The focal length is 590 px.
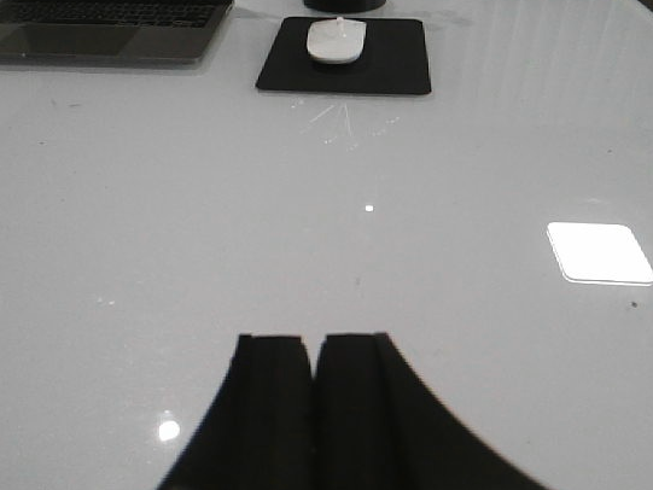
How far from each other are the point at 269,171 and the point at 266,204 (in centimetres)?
4.2

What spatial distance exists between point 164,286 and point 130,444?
0.101 metres

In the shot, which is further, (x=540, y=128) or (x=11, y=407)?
(x=540, y=128)

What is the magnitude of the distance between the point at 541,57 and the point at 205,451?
2.047 feet

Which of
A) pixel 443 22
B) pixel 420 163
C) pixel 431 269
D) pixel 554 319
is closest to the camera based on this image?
pixel 554 319

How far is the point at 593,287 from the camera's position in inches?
13.58

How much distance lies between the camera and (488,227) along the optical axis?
387mm

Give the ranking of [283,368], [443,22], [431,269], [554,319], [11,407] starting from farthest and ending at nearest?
[443,22]
[431,269]
[554,319]
[11,407]
[283,368]

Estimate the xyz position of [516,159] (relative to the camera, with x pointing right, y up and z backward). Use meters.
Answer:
(0.143, 0.064, -0.453)

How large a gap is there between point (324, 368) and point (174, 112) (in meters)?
0.450

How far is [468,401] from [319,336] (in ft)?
0.262

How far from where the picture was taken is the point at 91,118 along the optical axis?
0.501 m

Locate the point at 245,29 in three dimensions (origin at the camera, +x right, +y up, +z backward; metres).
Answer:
(-0.093, 0.248, -0.673)

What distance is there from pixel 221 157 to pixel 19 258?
16.1cm

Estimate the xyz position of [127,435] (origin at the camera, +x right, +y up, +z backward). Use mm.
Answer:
(-88, -84, -266)

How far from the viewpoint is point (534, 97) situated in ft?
1.767

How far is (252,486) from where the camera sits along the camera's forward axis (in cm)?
7.4

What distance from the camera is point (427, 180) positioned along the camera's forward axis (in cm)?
43.1

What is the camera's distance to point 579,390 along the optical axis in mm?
290

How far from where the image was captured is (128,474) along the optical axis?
0.252 m

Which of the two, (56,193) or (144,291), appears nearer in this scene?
(144,291)

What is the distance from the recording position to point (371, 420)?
89mm

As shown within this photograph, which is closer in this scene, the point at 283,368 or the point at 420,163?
the point at 283,368
